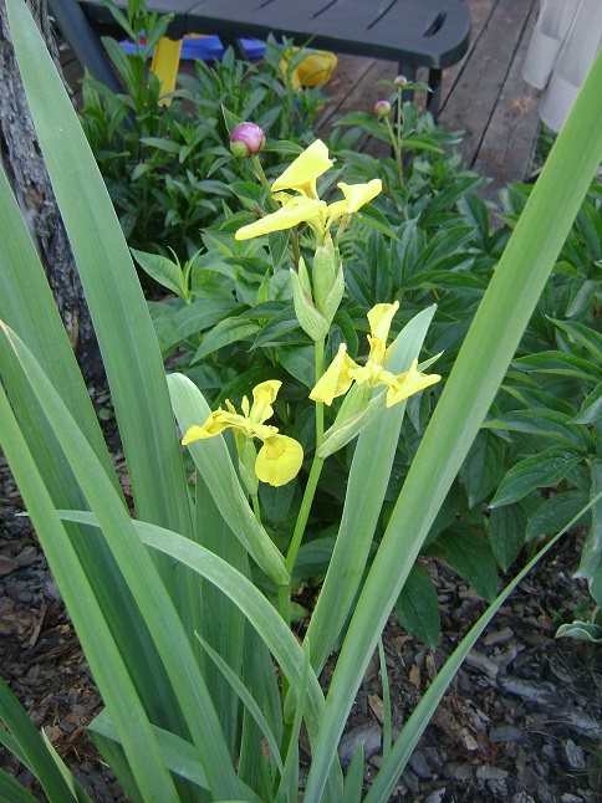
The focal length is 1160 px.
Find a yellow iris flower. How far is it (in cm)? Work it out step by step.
Location: (310, 198)
Edge pixels: (235, 234), (379, 179)
Size in pixels = sqrt((379 - 235)^2 + (234 - 179)^2) = 154 px
Actual size: about 9.1 cm
Distance from the camera = focal length * actual size / size in pixels = 1160 * 9.1 / 154 = 68.5 cm
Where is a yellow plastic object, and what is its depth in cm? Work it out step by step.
Location: (167, 65)
Edge pixels: (164, 105), (167, 37)
Size in pixels = sqrt((167 - 164)^2 + (105 - 37)^2) = 68 px
Actual size: about 12.7 cm
Distance from the camera = focal length * actual size / size in pixels = 1160 * 12.7 / 68 = 216.6 cm
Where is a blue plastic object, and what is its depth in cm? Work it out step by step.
Location: (207, 47)
Edge pixels: (122, 47), (264, 49)
Size in pixels = sqrt((264 - 122)^2 + (49 - 47)^2) = 142 px
Actual size: about 34.6 cm
Distance from the camera = focal length * actual size / size in pixels = 1160 * 34.6 / 142 = 282.6 cm
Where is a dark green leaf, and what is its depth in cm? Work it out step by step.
Location: (542, 425)
Edge pixels: (485, 422), (588, 435)
Size in pixels = sqrt((588 - 485)^2 + (435 - 422)^2) = 104 px
Actual size: about 8.4 cm
Distance from the camera = focal length * actual size / size in pixels = 1160 * 8.4 / 104 = 93.7 cm
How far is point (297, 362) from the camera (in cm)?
99.0
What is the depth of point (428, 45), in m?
1.94
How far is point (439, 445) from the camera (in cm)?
61.6
